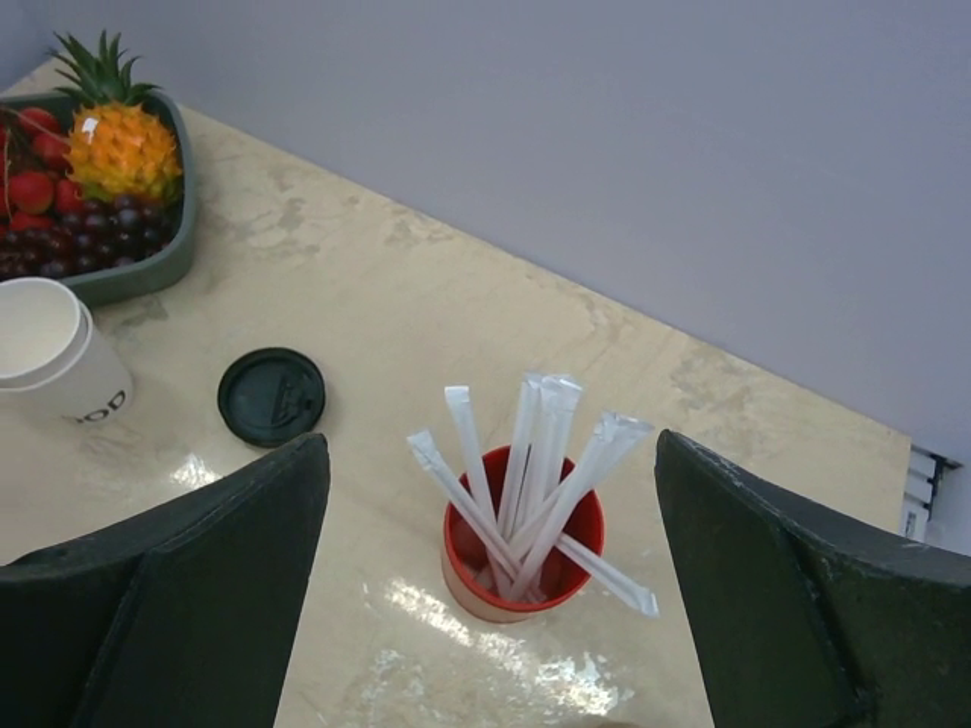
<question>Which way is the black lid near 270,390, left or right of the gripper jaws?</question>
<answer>left</answer>
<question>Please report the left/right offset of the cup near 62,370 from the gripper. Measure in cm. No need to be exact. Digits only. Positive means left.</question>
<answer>33</answer>
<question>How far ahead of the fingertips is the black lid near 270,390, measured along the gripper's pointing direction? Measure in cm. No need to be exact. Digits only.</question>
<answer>26</answer>
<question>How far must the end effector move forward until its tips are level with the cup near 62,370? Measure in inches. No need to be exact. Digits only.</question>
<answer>8</answer>
